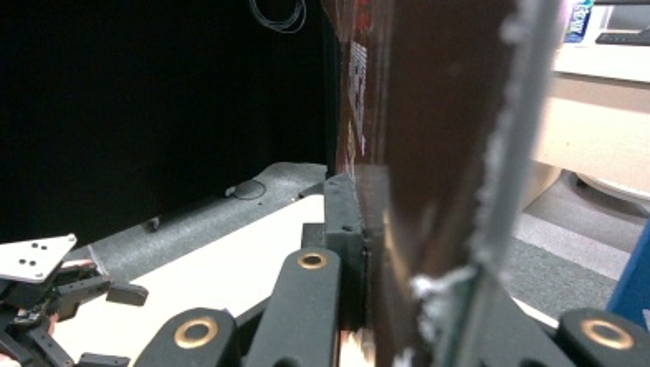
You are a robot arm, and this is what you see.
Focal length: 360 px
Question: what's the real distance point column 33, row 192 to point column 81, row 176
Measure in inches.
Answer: Roughly 5.6 in.

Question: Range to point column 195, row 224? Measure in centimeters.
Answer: It's 171.5 cm away.

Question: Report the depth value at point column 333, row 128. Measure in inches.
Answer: I'd estimate 64.4 in.

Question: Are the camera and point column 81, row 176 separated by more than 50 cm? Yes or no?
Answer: yes

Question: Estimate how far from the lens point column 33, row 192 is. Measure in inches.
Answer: It's roughly 46.7 in from the lens.

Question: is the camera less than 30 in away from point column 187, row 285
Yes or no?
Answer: yes

